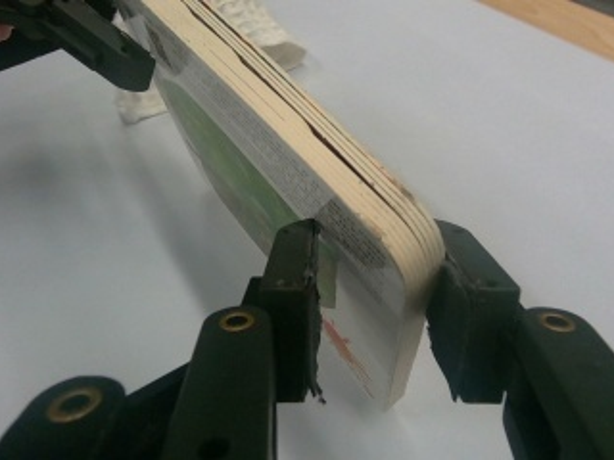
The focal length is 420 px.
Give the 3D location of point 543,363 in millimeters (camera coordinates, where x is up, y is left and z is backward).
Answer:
(-20, -35, -59)

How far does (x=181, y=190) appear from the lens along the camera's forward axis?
286 mm

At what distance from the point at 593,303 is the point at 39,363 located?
28.4 cm

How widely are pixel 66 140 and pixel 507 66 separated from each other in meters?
0.355

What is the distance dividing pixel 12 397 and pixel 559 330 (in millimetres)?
248

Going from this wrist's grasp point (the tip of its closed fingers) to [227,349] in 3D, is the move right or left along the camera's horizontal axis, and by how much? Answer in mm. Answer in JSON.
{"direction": "left", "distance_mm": 28}

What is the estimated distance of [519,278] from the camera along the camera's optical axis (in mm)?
211

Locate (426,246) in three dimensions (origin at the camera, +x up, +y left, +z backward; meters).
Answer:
(-0.003, -0.024, -0.083)

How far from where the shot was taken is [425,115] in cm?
29.8

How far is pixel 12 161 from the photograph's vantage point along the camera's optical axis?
1.087 ft

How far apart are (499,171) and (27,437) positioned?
0.265 metres

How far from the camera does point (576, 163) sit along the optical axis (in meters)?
0.253

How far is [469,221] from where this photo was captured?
23.8cm

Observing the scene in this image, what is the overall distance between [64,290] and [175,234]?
2.72 inches

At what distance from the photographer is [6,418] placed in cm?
20.9

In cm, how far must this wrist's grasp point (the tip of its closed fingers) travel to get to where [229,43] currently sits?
7.7

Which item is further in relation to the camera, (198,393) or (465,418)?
(465,418)

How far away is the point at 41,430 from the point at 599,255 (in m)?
0.248

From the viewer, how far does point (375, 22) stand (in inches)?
15.20

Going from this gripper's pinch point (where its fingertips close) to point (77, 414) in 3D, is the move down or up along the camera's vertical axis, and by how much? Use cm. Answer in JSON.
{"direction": "down", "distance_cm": 1.7}

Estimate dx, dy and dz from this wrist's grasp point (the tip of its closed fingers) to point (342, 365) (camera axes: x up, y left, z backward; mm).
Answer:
(-58, -1, -87)

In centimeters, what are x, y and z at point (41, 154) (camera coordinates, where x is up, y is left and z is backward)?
(5.8, 20.4, -33.2)

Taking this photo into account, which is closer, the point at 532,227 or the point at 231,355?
the point at 231,355

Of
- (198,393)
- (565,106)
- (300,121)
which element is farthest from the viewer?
(565,106)

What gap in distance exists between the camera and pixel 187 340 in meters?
0.219

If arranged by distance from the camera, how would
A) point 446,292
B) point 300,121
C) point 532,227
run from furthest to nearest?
point 532,227, point 300,121, point 446,292

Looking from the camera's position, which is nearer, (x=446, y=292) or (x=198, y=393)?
(x=198, y=393)
